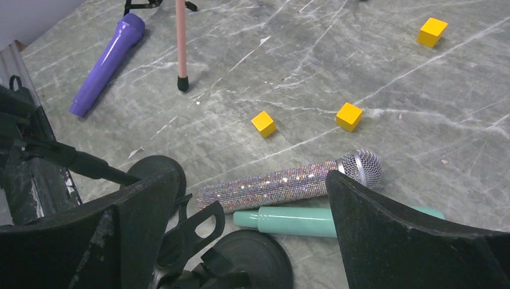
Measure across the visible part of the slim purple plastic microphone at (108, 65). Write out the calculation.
Physical size ≈ 23.1 cm
Edge pixels: (80, 116), (137, 16)
Size in pixels = √((137 − 80)² + (116 − 16)²) = 115 px
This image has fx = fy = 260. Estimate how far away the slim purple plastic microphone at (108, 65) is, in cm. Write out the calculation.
Distance from the camera = focal length × physical size ÷ size in pixels = 260 × 23.1 ÷ 115 = 52.2 cm
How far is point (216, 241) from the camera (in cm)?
34.3
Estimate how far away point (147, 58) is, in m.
0.528
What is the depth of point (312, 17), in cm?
46.0
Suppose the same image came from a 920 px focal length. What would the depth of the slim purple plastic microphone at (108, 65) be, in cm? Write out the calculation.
Distance from the camera = focal length × physical size ÷ size in pixels = 920 × 23.1 ÷ 115 = 184.8 cm
